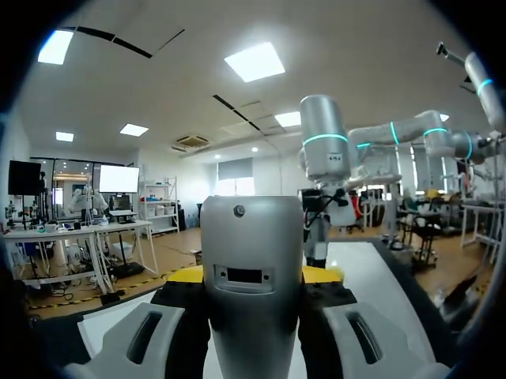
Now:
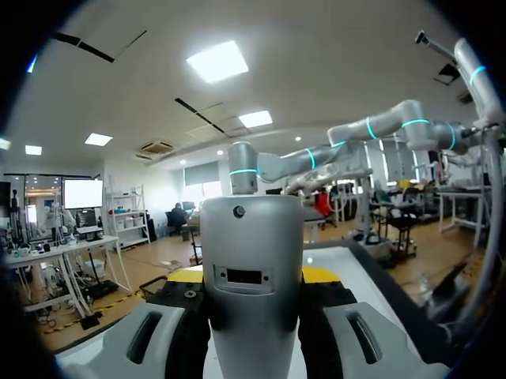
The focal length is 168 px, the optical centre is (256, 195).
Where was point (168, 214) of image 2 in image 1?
[199, 206]
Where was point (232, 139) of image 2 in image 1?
[267, 137]
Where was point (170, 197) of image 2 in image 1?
[203, 189]
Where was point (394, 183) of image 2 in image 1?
[423, 192]
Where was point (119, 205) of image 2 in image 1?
[152, 194]
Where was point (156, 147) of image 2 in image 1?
[191, 140]
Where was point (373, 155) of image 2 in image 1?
[404, 162]
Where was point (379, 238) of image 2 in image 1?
[402, 244]
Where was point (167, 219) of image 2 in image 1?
[198, 211]
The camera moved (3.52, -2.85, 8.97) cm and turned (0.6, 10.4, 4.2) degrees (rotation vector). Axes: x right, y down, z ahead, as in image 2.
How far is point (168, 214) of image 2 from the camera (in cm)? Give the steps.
Same point in image 1: (199, 206)
Lens distortion: too large to triangulate
Estimated depth ≈ 498.7 cm
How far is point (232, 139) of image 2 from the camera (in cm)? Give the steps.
Same point in image 1: (267, 137)
Lens distortion: small
Corrected for the turn = (267, 137) rotated by (-0.6, -10.4, -4.2) degrees = (232, 139)
Parallax in x = 232 - 232 = 0 px, too small to triangulate
Estimated depth ≈ 408.5 cm
